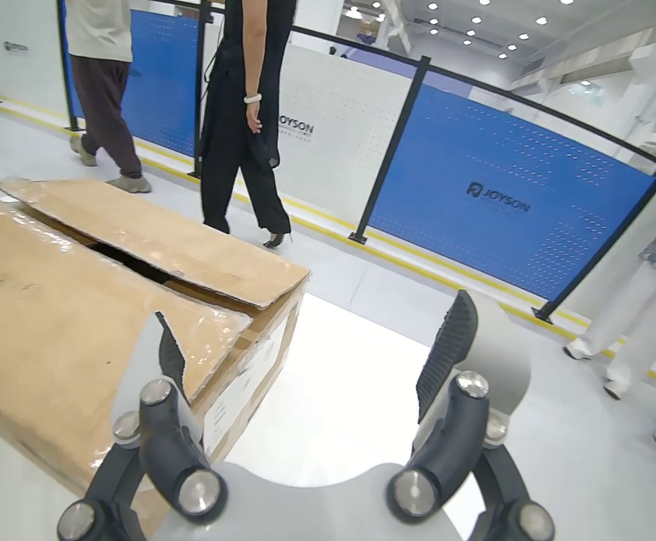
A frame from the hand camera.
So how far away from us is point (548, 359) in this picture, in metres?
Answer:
1.63
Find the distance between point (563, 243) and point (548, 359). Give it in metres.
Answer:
0.76
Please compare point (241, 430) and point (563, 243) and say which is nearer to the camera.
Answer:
point (241, 430)
